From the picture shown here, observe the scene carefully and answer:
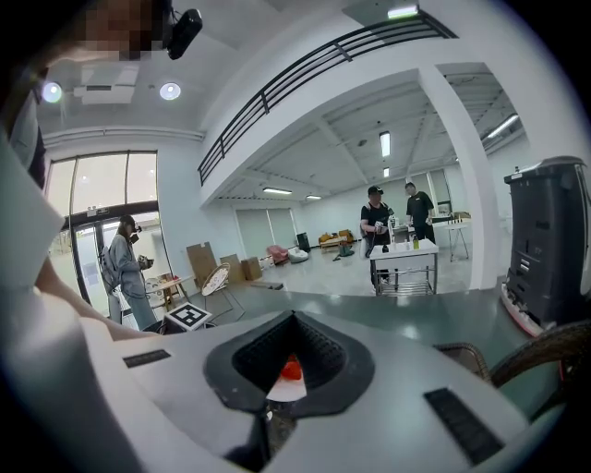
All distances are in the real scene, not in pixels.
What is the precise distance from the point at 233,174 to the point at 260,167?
2.401 feet

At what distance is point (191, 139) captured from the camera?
313.5 cm

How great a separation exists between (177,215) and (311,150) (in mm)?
3631

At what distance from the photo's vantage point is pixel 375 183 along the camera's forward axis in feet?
16.430

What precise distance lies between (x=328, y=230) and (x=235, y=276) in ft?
13.909

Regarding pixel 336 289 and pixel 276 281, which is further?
pixel 276 281

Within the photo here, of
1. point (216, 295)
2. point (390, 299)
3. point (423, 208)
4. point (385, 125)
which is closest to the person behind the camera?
point (390, 299)

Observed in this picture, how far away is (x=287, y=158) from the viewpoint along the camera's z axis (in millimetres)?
2692

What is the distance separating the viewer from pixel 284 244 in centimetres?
591.3

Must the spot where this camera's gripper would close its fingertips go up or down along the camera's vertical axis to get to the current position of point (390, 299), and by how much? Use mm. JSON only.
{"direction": "down", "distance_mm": 571}

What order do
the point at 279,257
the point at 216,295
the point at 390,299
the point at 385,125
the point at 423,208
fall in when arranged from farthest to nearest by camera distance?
1. the point at 279,257
2. the point at 216,295
3. the point at 423,208
4. the point at 385,125
5. the point at 390,299

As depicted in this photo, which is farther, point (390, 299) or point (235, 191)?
point (235, 191)

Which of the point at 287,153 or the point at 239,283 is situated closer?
the point at 287,153

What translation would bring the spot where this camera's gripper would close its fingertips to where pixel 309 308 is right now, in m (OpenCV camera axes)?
(0.166, 0.751, 1.457)

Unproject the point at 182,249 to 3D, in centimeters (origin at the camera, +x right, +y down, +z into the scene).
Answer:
(-291.8, 23.9, 299.3)

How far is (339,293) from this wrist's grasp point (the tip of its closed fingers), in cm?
237.6

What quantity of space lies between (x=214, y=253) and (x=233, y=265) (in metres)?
0.646

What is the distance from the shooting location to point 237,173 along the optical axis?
2.338 metres

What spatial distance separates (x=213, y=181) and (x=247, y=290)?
247.9 centimetres

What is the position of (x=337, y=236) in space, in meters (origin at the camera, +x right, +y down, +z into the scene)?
(1.807, -0.197, 6.001)

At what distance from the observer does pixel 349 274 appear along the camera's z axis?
284.7 centimetres

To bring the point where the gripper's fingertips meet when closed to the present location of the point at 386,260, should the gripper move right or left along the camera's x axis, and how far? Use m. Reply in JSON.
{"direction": "right", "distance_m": 0.919}

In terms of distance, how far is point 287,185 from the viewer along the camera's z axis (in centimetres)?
392.1

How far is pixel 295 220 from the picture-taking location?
6241mm

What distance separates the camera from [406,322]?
0.863m

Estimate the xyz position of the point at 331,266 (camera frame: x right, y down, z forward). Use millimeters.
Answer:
(967, 709, 3706)

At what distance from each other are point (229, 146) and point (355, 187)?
486.2 cm
